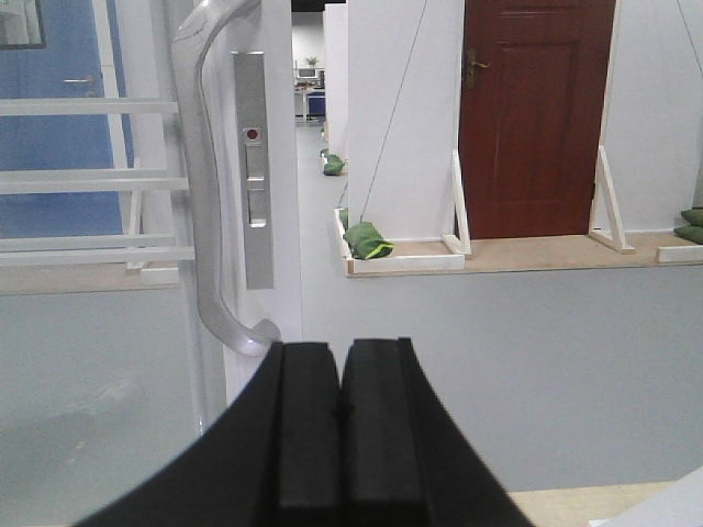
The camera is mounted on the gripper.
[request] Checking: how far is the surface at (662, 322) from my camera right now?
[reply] Looks like 211.5 cm.
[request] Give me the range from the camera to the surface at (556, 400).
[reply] 166.6 cm, roughly.
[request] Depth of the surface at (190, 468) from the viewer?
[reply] 7.6 cm, roughly.
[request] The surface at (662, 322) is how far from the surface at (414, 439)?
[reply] Roughly 240.9 cm in a straight line.
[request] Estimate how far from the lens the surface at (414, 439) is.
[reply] Looks like 8.4 cm.
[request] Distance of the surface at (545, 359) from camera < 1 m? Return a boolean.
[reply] False
